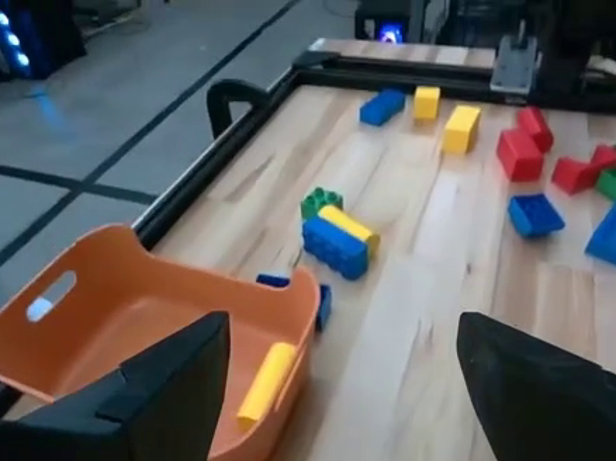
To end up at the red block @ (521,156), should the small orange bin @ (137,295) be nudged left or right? right
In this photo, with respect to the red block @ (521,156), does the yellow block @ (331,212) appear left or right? left
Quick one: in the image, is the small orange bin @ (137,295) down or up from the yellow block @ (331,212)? down
